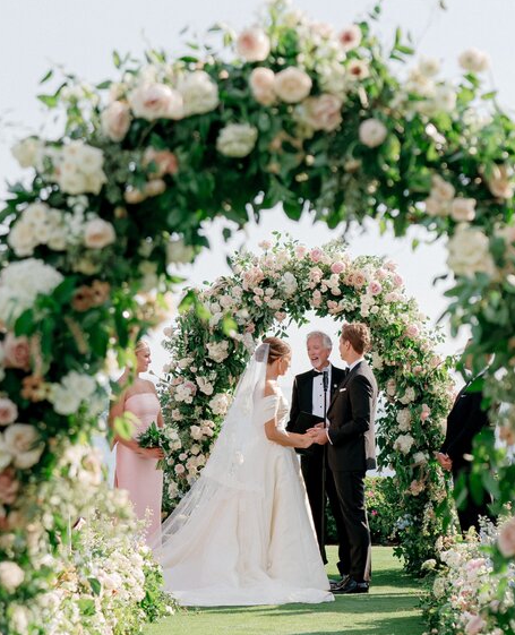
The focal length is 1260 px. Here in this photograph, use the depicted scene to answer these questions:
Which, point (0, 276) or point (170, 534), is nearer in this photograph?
point (0, 276)

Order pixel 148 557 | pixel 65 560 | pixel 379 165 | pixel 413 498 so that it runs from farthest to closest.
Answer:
1. pixel 413 498
2. pixel 148 557
3. pixel 65 560
4. pixel 379 165

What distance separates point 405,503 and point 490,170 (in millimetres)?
9335

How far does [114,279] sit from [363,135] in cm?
85

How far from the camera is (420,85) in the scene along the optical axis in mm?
3730

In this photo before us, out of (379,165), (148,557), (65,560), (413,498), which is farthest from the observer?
(413,498)

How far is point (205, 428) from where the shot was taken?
12578 millimetres

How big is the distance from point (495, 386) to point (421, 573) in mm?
8855

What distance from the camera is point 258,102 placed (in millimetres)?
3696

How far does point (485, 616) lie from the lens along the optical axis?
5800mm

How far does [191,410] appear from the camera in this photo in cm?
1268

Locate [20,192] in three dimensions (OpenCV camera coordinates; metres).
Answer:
(-0.73, -0.38, 3.93)

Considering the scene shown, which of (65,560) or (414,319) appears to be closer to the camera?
(65,560)

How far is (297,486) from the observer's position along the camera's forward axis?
11325 mm

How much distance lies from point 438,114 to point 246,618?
6859 millimetres

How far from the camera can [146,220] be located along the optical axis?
3819 mm

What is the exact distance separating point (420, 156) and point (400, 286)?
9.17 metres

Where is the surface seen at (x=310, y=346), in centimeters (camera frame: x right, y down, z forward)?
(50, 28, 1178)

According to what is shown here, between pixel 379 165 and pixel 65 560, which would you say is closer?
pixel 379 165

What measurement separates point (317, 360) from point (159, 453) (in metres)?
1.72

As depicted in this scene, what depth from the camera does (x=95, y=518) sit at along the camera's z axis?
250 inches

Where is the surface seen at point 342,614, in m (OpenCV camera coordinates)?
(0.68, 2.37, 10.00)

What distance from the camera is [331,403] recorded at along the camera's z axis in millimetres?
11779
